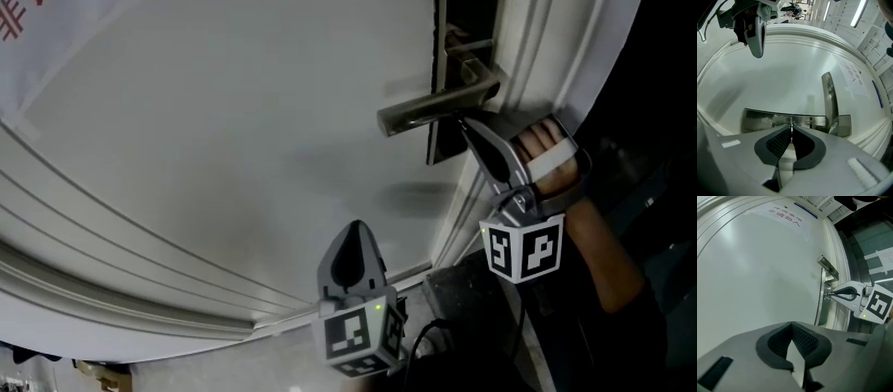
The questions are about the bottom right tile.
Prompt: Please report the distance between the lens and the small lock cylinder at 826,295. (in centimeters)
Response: Around 24.3 centimeters.

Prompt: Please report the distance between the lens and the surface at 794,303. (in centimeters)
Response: Around 17.8 centimeters.

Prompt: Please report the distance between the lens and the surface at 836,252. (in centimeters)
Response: Around 31.9 centimeters.

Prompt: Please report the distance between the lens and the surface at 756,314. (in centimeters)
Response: Around 12.7 centimeters.

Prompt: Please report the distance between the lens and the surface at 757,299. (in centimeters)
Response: Around 13.1 centimeters.

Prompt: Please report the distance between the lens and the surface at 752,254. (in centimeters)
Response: Around 12.5 centimeters.

